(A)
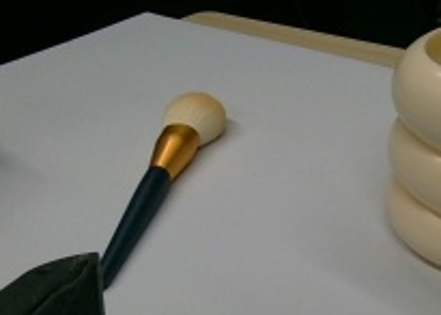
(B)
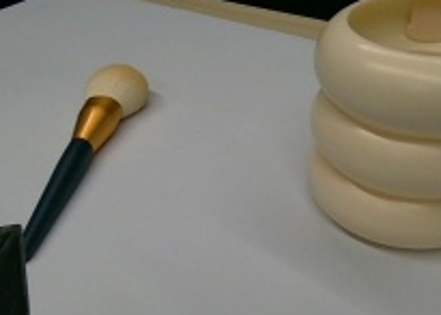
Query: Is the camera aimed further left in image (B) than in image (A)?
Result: no
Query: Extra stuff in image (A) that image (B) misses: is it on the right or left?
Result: left
